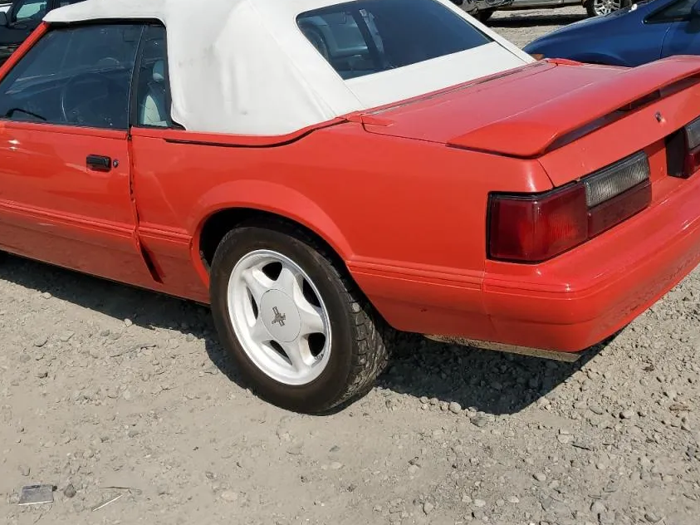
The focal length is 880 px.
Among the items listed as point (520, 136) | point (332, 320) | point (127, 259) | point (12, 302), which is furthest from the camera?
point (12, 302)

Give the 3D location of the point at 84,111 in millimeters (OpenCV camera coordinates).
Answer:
(-1192, -675, 3849)

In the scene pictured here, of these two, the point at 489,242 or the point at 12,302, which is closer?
the point at 489,242

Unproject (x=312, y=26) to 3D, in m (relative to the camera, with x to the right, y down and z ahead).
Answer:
(-0.15, -0.94, 3.43)

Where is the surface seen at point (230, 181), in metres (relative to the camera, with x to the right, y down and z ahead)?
(-0.43, -0.29, 3.16)

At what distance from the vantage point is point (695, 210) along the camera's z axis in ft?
10.2

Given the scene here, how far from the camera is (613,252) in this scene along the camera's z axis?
2.73 m

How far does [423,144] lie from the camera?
107 inches

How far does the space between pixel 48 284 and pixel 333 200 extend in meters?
2.65

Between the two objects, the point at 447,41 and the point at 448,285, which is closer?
the point at 448,285

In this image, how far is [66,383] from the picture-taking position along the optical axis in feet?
12.3

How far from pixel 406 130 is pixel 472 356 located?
4.01ft

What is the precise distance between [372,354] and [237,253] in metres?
0.62

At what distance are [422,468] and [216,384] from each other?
1.03 metres

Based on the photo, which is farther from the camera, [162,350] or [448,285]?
[162,350]

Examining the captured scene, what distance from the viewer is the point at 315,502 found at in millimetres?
2876

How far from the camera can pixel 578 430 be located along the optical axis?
10.3ft

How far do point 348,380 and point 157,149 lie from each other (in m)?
1.18

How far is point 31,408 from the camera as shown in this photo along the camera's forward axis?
357 centimetres

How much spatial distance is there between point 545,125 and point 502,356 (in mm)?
1290

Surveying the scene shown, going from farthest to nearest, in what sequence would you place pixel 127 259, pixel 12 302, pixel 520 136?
pixel 12 302
pixel 127 259
pixel 520 136

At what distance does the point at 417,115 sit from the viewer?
2995mm

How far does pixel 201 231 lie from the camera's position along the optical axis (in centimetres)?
337
